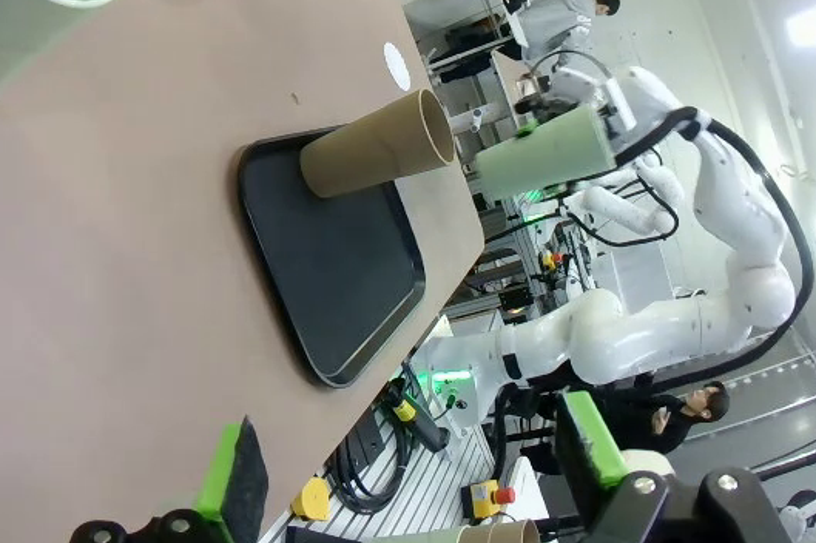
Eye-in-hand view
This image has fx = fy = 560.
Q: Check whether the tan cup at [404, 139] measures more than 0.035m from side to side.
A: Yep
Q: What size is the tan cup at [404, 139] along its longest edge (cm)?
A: 16.9cm
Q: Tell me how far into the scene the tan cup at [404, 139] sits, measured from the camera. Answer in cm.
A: 55.0cm
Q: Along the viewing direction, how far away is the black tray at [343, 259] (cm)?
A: 64.3cm
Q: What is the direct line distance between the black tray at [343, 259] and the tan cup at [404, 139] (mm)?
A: 173mm
